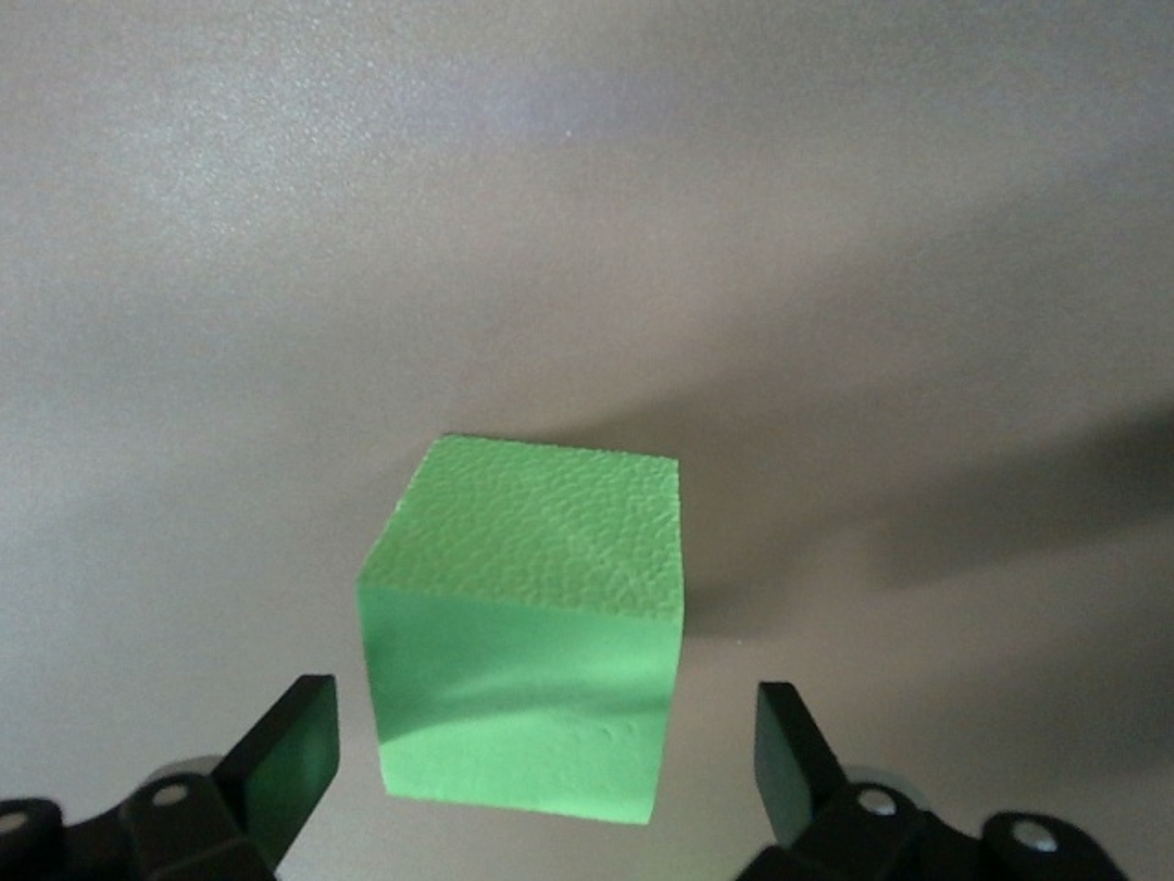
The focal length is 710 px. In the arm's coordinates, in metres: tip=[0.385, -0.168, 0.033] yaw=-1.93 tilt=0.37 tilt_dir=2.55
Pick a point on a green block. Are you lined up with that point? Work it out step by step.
Green block: pixel (523, 626)
Going straight down, the gripper lands at: (548, 717)
Error right in the picture ≈ -0.001 m
Error up in the picture ≈ 0.039 m
Picture right, in the arm's axes = (cos(yaw), sin(yaw)) = (cos(-1.93), sin(-1.93)) = (-0.352, -0.936)
Picture up, in the arm's axes = (-sin(yaw), cos(yaw)) = (0.936, -0.352)
Move = error right × picture right + error up × picture up = -0.001 × (-0.352, -0.936) + 0.039 × (0.936, -0.352) = (0.037, -0.013) m
Goal = tip + move = (0.385, -0.168) + (0.037, -0.013) = (0.422, -0.181) m
Distance to move = √(0.037² + (-0.013)²) = 0.039 m
Lined up (within 0.02 m)? 0.039 ≥ 0.02, so no
